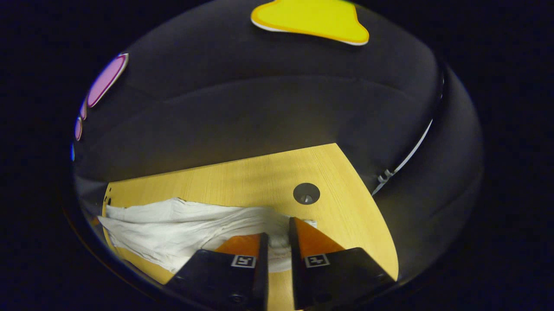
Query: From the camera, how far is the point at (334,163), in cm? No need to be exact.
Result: roughly 32cm
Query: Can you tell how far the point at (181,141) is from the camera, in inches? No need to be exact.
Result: roughly 9in
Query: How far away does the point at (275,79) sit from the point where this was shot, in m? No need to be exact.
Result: roughly 0.17m
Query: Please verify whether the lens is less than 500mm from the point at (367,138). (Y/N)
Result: Y
